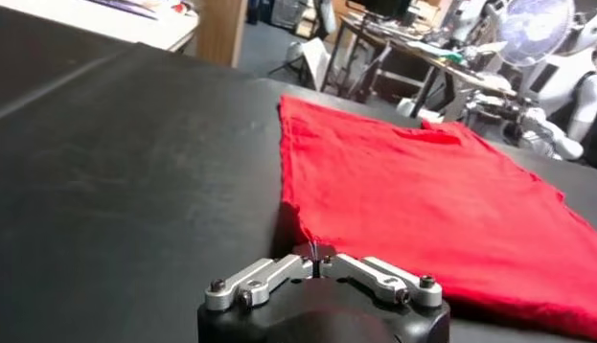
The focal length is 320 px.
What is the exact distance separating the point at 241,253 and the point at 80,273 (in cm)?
10.5

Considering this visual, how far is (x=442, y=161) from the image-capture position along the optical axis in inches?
20.71

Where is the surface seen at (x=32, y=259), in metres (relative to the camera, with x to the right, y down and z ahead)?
(-0.164, 0.054, 0.192)

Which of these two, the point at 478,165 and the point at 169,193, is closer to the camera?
the point at 169,193

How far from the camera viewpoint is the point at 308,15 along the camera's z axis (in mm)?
5632

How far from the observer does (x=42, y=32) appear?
1.632 ft

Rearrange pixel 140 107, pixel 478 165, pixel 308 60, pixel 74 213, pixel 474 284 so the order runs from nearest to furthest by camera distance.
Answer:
pixel 74 213 < pixel 474 284 < pixel 140 107 < pixel 478 165 < pixel 308 60

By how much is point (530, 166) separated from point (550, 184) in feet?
0.201

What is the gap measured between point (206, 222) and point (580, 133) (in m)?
2.143

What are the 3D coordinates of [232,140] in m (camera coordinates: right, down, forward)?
(-0.081, -0.038, 0.388)

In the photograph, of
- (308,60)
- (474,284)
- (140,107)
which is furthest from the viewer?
(308,60)

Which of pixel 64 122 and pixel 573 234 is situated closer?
pixel 64 122

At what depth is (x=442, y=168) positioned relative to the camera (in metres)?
0.502

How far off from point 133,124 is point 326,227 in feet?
0.800

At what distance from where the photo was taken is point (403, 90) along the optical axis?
158.29 inches

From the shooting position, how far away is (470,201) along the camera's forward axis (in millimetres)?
428

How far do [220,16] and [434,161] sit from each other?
2.826ft

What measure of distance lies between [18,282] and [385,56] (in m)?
2.282

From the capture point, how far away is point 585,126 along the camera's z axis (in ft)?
5.439

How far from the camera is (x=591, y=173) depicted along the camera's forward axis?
0.745m

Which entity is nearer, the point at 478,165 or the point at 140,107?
the point at 140,107

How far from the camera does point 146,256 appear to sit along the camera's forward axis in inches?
8.60

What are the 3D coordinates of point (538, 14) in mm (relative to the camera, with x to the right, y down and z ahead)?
(1116, -729, 1454)
